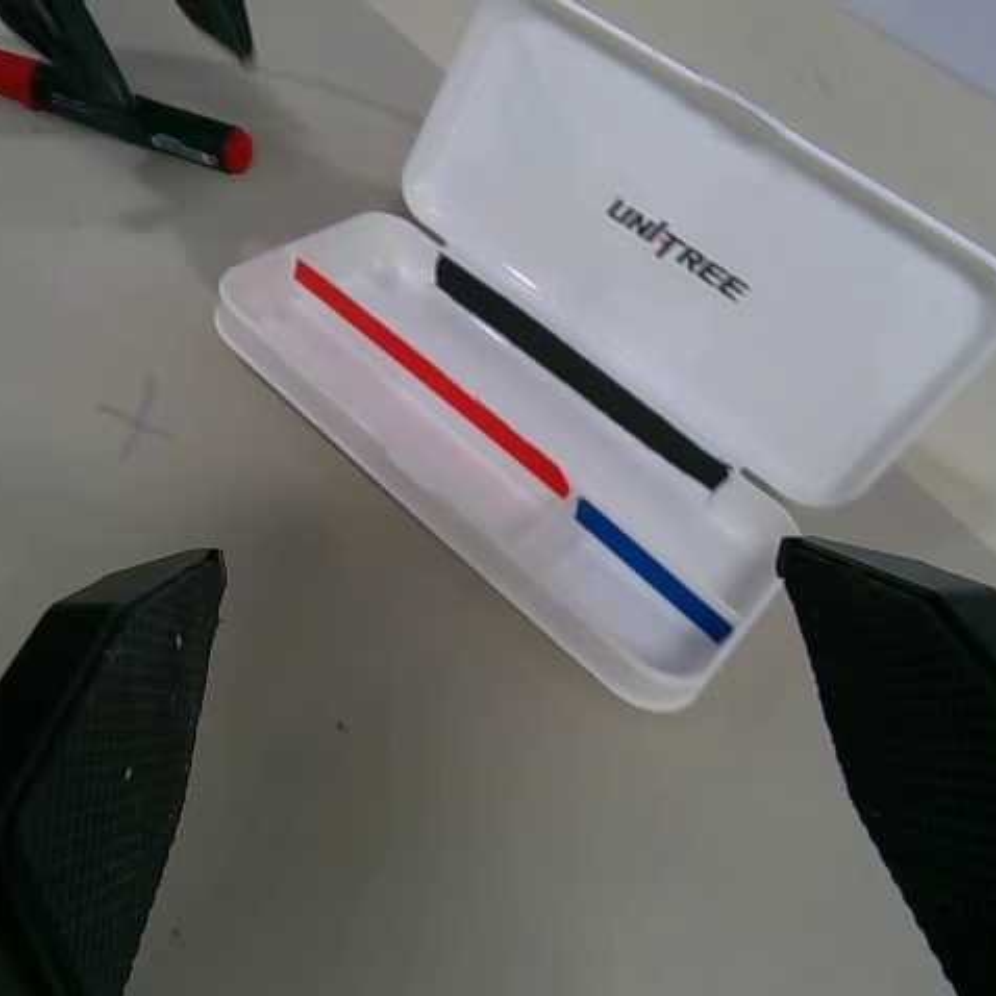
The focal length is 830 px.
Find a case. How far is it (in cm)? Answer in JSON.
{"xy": [788, 313], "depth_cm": 27.1}
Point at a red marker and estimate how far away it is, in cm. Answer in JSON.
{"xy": [157, 126], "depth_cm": 33.7}
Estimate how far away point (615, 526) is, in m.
0.268
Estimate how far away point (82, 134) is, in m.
0.338
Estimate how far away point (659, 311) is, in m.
0.294
